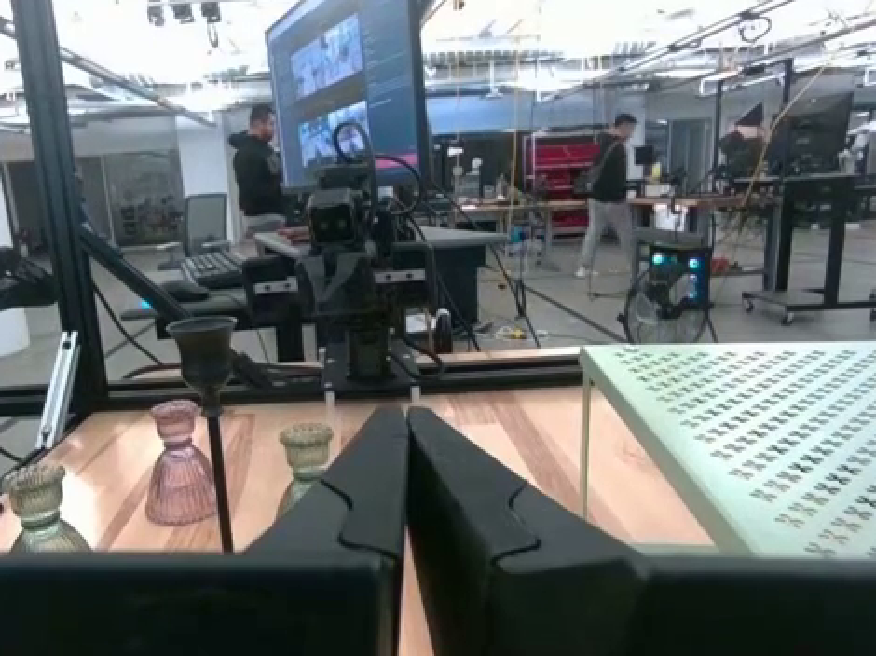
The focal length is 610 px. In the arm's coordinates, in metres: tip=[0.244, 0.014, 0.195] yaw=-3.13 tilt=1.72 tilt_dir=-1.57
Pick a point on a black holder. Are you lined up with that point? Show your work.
Black holder: at (200, 334)
Spot straight below the gripper: below the image
Offset right in the image ≈ -0.078 m
Offset up in the image ≈ 0.158 m
Image right, in the arm's axes = (cos(yaw), sin(yaw)) = (cos(-3.13), sin(-3.13)) = (-1.000, -0.012)
Image up, in the arm's axes = (-sin(yaw), cos(yaw)) = (0.012, -1.000)
Move = offset right × image right + offset up × image up = -0.078 × (-1.000, -0.012) + 0.158 × (0.012, -1.000) = (0.080, -0.157) m
Goal = tip + move = (0.244, 0.014) + (0.080, -0.157) = (0.324, -0.143) m
Length of the move = √(0.080² + (-0.157)²) = 0.176 m
Lined up (within 0.02 m)? 0.176 ≥ 0.02, so no
